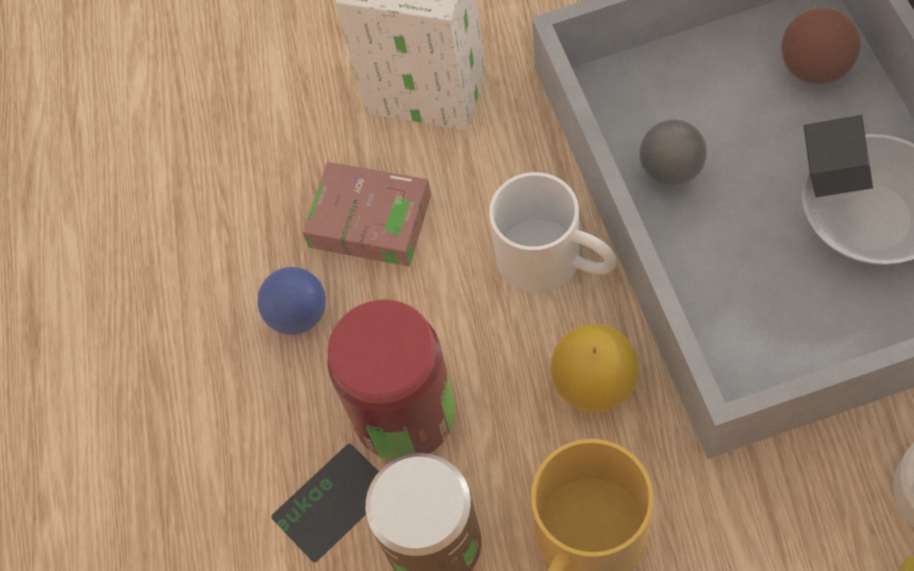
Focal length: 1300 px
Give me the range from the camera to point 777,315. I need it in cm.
106.3 cm
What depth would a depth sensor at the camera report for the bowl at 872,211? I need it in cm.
109.2 cm
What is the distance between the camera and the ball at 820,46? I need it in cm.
110.5 cm
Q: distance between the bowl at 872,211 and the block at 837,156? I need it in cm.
9.0 cm
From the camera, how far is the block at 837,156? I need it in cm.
102.7 cm
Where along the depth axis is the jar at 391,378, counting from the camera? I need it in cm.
92.4 cm
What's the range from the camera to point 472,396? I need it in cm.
105.9 cm
